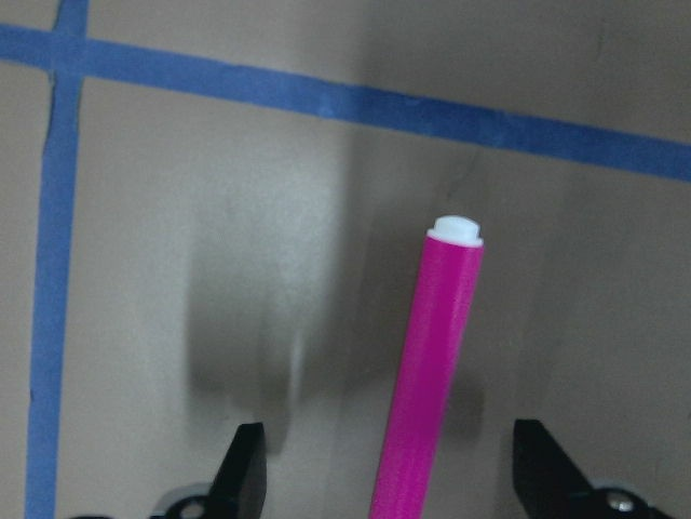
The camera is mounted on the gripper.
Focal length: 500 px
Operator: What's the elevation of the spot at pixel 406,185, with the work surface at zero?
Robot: ~0 mm
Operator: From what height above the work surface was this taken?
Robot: ~146 mm
